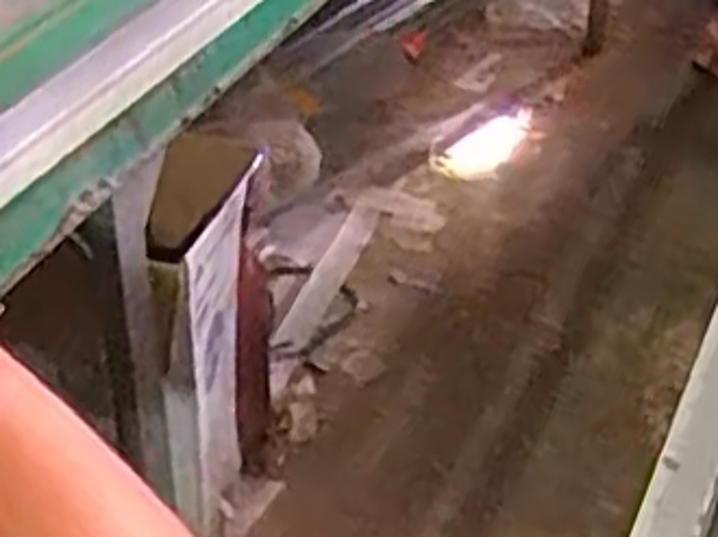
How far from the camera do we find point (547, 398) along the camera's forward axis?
6.534 feet

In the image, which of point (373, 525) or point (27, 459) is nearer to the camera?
point (27, 459)

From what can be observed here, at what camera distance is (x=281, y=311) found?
213.9 cm

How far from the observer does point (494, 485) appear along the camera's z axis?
6.063 ft

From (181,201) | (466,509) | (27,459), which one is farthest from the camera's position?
(466,509)

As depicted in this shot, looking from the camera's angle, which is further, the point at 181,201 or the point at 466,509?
the point at 466,509

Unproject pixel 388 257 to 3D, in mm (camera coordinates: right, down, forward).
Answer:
(53, -21, 2260)

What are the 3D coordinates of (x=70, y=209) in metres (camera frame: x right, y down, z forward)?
(-0.241, -0.049, 1.032)

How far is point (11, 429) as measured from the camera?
40.5 cm

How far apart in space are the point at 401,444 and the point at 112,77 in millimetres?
987

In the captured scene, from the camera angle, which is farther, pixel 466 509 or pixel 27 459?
pixel 466 509

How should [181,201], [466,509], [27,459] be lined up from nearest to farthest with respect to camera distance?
[27,459]
[181,201]
[466,509]

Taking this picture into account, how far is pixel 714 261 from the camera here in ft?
7.270

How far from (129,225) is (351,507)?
2.552ft

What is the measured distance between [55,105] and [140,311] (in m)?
0.284

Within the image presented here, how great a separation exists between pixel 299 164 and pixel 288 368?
1.318 ft

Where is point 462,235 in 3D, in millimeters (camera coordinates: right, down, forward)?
(194, -63, 2345)

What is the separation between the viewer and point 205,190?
1611mm

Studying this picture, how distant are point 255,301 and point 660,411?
0.669 metres

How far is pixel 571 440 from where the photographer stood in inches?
74.53

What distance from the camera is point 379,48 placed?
2762mm

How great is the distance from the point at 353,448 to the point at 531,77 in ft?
3.842

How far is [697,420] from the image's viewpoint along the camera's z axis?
0.746 metres
